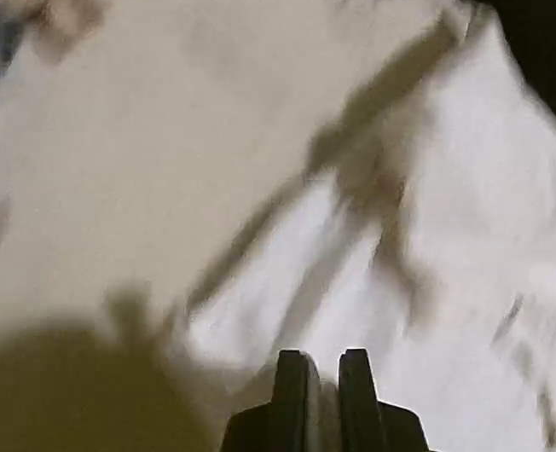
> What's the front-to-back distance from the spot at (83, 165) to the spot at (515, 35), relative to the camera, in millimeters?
177
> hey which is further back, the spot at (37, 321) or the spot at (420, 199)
spot at (420, 199)
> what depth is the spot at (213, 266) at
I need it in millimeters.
220
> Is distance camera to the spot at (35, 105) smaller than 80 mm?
Nope
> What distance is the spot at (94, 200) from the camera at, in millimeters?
197
